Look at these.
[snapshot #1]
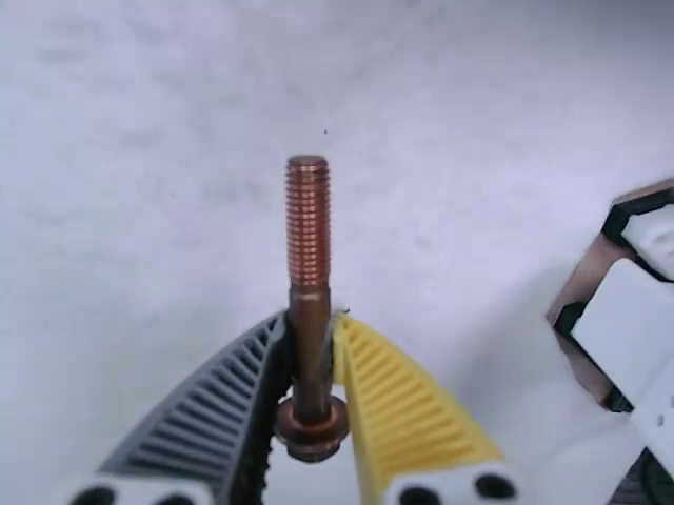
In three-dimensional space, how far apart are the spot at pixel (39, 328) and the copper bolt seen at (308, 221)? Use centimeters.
That's roughly 16.0 cm.
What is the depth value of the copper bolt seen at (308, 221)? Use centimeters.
Around 11.2 cm.
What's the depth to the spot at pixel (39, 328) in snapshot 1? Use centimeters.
Roughly 20.9 cm from the viewpoint.
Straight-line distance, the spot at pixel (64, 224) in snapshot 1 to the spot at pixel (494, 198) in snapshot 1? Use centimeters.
I get 17.4 cm.
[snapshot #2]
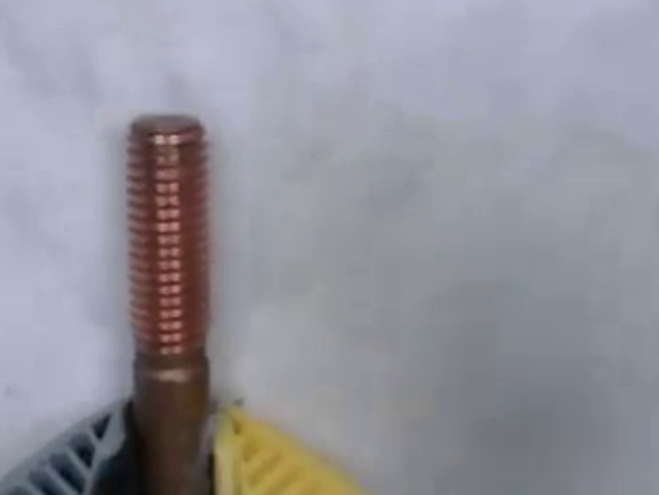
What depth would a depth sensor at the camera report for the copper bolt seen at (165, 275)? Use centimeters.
That's 11.4 cm.
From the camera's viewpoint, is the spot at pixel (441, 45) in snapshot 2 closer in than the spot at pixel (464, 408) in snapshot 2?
Yes.
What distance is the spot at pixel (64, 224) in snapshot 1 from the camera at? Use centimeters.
18.9 cm or so.
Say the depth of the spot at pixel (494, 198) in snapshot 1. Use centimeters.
I'd say 20.1 cm.
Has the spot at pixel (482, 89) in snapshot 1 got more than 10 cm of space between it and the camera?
Yes.
